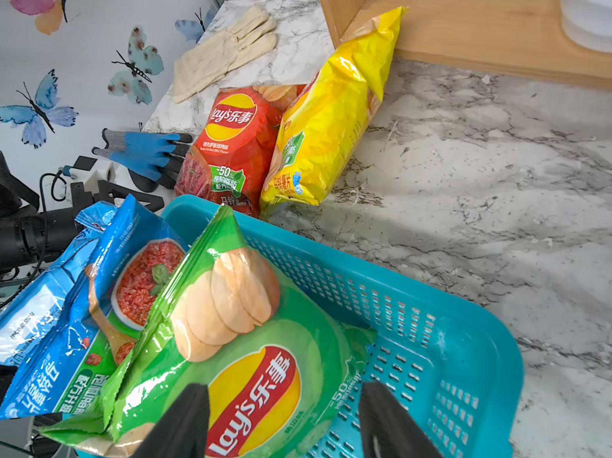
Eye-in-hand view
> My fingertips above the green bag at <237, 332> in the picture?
No
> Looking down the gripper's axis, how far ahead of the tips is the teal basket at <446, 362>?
11.6 cm
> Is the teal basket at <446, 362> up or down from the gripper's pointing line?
Down
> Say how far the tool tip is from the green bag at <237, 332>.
7.9 cm
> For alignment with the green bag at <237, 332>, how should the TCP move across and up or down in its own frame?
Left: 2.4 cm / down: 3.6 cm
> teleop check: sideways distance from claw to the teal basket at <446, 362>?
Right: 14.3 cm
